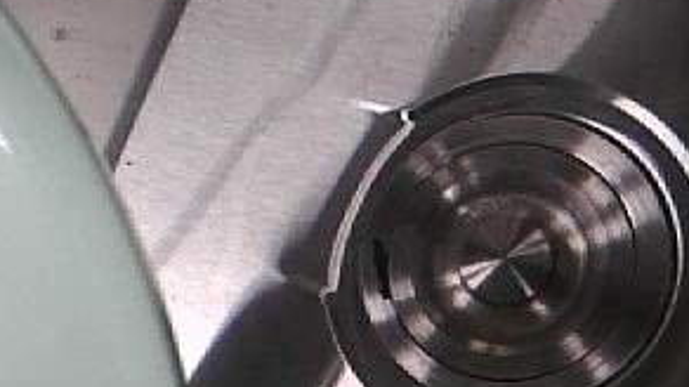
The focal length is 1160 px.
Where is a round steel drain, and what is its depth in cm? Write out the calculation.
Position in the image: (513, 241)
Opposite edges: (360, 204), (671, 308)
Apparent size = √((671 - 360)² + (308 - 204)²) = 328 px
True size ≈ 11.5 cm
Distance = focal length × true size / apparent size = 1160 × 11.5 / 328 = 40.7 cm
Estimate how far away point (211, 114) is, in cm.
45.6
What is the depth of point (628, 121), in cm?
39.8
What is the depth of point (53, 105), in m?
0.121
